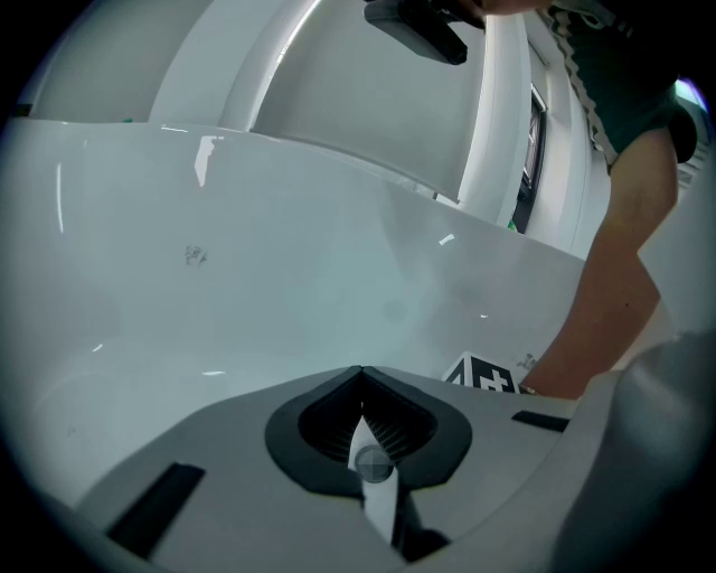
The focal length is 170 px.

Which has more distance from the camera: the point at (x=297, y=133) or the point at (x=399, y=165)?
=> the point at (x=399, y=165)
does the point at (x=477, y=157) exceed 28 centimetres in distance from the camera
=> yes
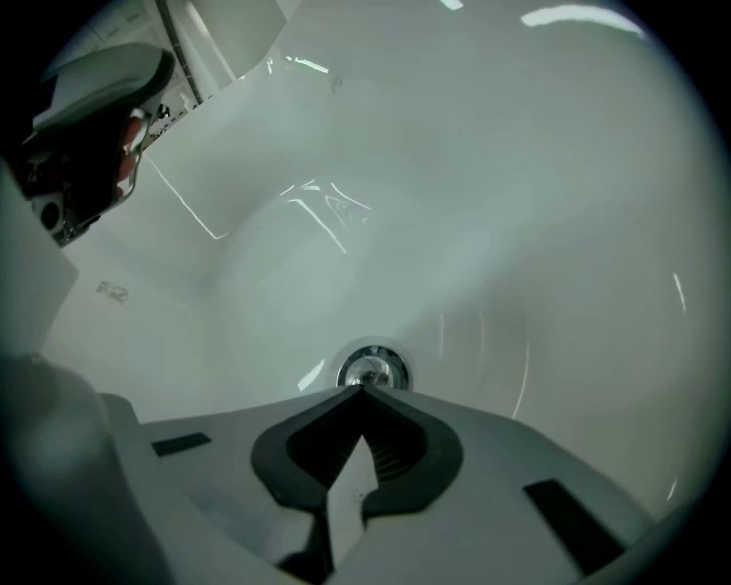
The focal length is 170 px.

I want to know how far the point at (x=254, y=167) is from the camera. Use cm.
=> ~38.3 centimetres
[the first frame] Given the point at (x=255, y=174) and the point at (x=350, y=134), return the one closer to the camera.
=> the point at (x=255, y=174)
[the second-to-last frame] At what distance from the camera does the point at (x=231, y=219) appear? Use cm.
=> ~21.4 centimetres
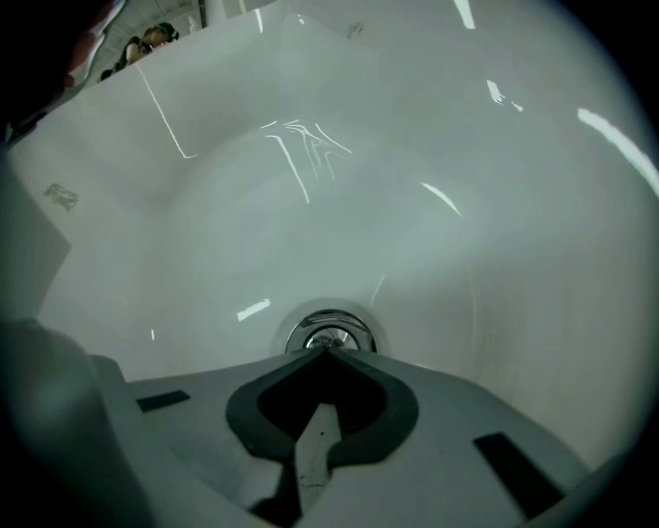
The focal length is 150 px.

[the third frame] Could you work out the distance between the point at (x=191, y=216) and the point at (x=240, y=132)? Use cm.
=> ~25.8 centimetres
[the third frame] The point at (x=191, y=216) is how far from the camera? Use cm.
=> ~27.1 centimetres
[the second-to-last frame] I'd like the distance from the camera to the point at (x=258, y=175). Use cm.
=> ~39.4 centimetres
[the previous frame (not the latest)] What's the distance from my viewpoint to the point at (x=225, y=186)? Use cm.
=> ~38.2 centimetres
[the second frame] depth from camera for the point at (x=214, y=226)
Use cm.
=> ~39.8 centimetres
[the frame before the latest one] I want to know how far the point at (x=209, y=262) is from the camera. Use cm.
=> ~38.6 centimetres
